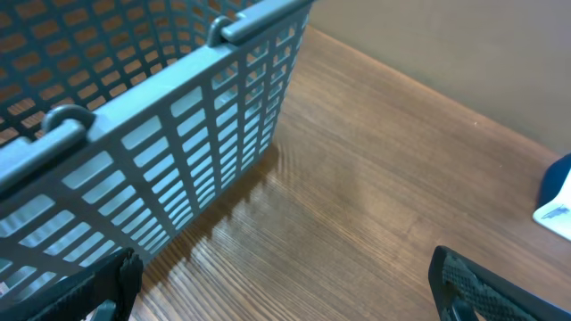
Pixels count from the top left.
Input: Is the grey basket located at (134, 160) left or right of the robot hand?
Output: left
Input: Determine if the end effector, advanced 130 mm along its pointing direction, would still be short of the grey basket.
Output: no
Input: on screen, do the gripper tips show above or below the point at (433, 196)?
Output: below
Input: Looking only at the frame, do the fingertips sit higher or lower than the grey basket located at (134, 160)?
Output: lower
